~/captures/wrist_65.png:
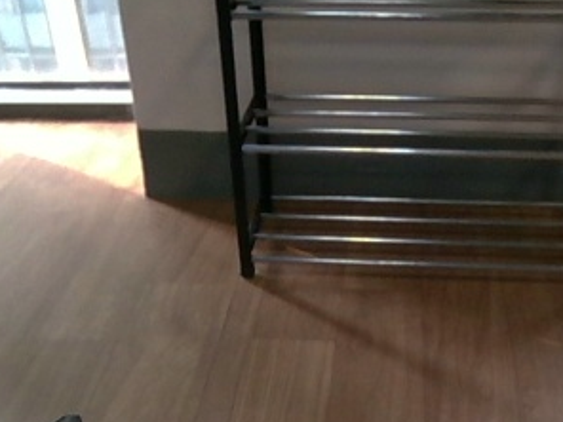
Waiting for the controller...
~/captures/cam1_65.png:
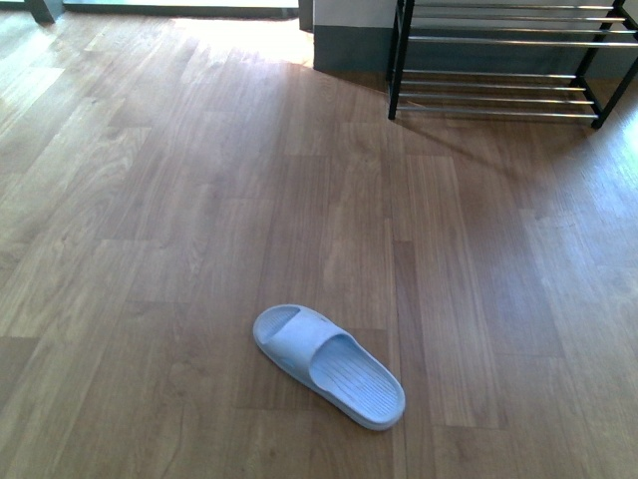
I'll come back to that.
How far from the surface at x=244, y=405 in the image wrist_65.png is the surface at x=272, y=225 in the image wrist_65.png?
41 centimetres
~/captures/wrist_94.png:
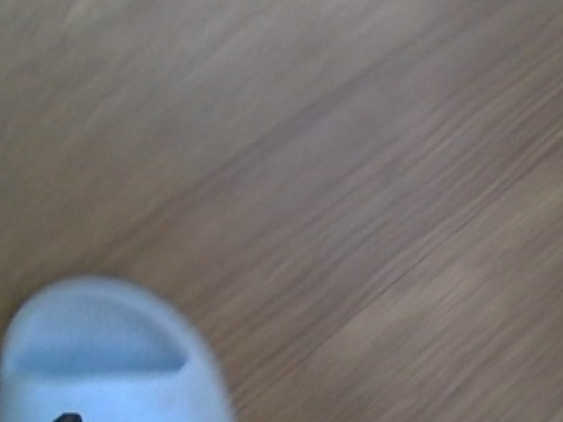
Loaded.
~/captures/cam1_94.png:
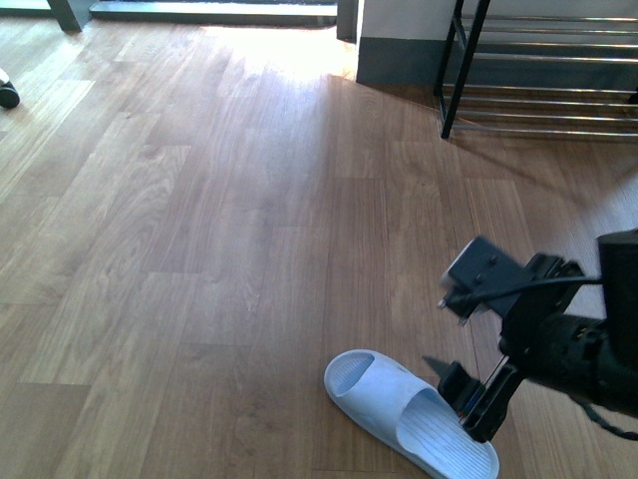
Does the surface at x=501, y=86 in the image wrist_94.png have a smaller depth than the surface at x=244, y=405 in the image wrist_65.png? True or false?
true
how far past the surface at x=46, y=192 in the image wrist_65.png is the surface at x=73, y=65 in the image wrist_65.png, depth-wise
35 centimetres
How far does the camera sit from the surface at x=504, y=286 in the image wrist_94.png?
39 centimetres
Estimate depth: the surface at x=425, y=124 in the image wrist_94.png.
42 centimetres
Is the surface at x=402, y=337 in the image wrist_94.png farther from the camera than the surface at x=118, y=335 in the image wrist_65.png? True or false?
false
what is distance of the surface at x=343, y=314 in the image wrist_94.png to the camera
37 centimetres
